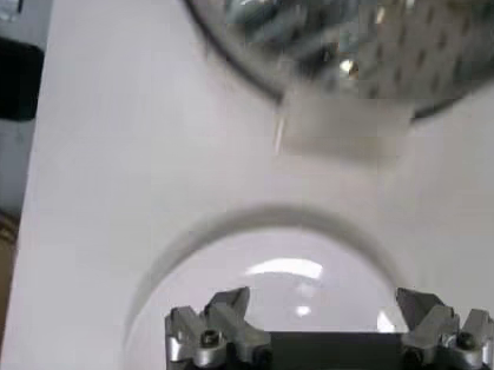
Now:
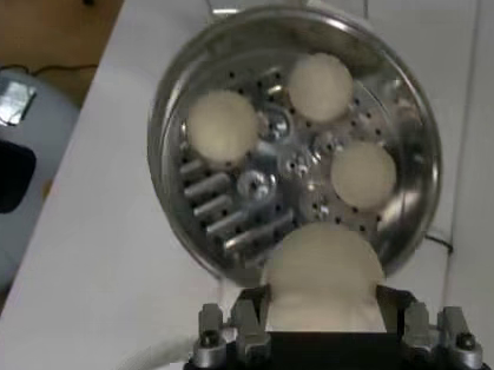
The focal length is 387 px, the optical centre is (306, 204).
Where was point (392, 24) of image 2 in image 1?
out of view
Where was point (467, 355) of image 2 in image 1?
on the gripper
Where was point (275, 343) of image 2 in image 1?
on the gripper
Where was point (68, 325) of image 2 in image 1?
[102, 205]
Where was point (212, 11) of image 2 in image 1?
out of view
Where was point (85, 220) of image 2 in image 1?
[96, 80]
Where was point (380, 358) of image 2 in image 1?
on the gripper
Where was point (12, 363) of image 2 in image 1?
[49, 251]
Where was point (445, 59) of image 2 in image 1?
out of view
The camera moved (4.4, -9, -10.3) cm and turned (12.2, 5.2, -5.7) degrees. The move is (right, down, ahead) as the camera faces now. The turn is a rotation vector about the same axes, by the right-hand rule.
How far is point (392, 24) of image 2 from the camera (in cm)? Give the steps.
Same point in image 1: out of view, so can't triangulate
Depth ~ 69.3 cm
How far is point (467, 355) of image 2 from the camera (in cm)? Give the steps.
Same point in image 1: it moves with the camera, so can't triangulate
Depth ~ 14.5 cm
